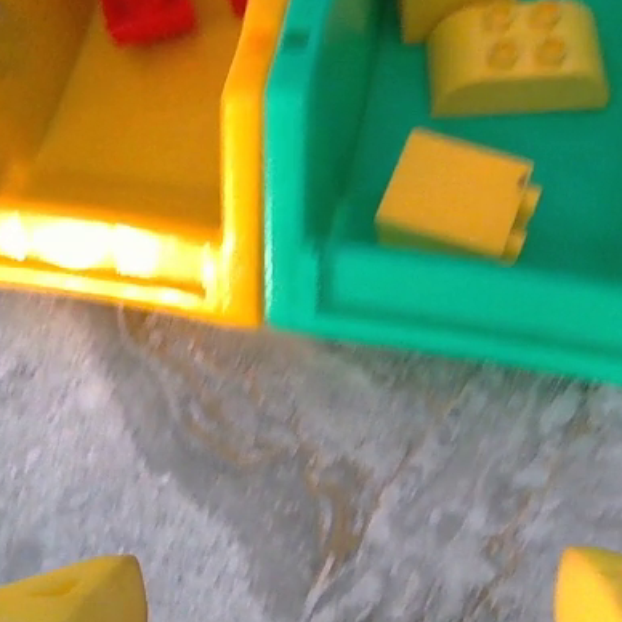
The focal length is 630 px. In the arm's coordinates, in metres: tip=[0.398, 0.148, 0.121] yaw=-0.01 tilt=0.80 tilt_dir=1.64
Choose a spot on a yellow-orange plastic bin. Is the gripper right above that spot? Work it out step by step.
Yellow-orange plastic bin: pixel (32, 153)
Where the gripper would land: (380, 580)
Error right in the image ≈ -0.124 m
Error up in the image ≈ 0.154 m
Image right, in the arm's axes = (cos(yaw), sin(yaw)) = (cos(-0.01), sin(-0.01)) = (1.000, -0.010)
Image up, in the arm's axes = (-sin(yaw), cos(yaw)) = (0.010, 1.000)
Move = error right × image right + error up × image up = -0.124 × (1.000, -0.010) + 0.154 × (0.010, 1.000) = (-0.122, 0.155) m
Target = tip + move = (0.398, 0.148) + (-0.122, 0.155) = (0.276, 0.303) m
Distance to move = √((-0.122)² + 0.155²) = 0.197 m
Lined up (within 0.02 m)? 0.197 ≥ 0.02, so no
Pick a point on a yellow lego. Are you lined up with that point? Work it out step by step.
Yellow lego: pixel (504, 55)
Where the gripper would land: (380, 580)
Error right in the image ≈ 0.050 m
Error up in the image ≈ 0.167 m
Image right, in the arm's axes = (cos(yaw), sin(yaw)) = (cos(-0.01), sin(-0.01)) = (1.000, -0.010)
Image up, in the arm's axes = (-sin(yaw), cos(yaw)) = (0.010, 1.000)
Move = error right × image right + error up × image up = 0.050 × (1.000, -0.010) + 0.167 × (0.010, 1.000) = (0.052, 0.167) m
Target = tip + move = (0.398, 0.148) + (0.052, 0.167) = (0.450, 0.315) m
Distance to move = √(0.052² + 0.167²) = 0.175 m
Lined up (within 0.02 m)? 0.175 ≥ 0.02, so no
